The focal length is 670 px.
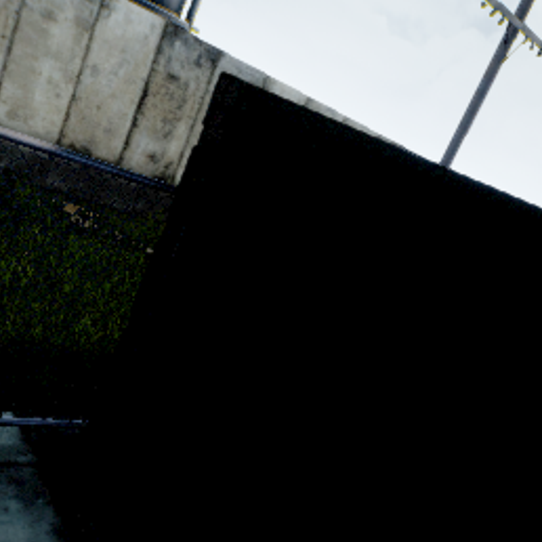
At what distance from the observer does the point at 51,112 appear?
41.8 feet

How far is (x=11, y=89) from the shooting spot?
12.3 metres

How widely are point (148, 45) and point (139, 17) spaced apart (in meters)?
0.48

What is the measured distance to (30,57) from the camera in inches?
482

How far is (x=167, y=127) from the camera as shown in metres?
14.0

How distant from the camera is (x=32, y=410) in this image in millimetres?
5832

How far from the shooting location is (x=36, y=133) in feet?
41.8

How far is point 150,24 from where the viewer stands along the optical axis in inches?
516

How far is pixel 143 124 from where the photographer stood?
1376 cm

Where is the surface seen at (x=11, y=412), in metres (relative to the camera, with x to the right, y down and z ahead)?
(-2.06, 1.16, 5.33)

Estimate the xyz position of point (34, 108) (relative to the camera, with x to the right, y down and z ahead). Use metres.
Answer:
(-4.17, -2.78, 12.57)

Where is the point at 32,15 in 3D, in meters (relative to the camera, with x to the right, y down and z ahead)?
(-3.95, -4.14, 12.02)

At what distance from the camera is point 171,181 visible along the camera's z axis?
47.7 feet

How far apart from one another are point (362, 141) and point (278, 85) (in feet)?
39.1

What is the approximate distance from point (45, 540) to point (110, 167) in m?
2.43
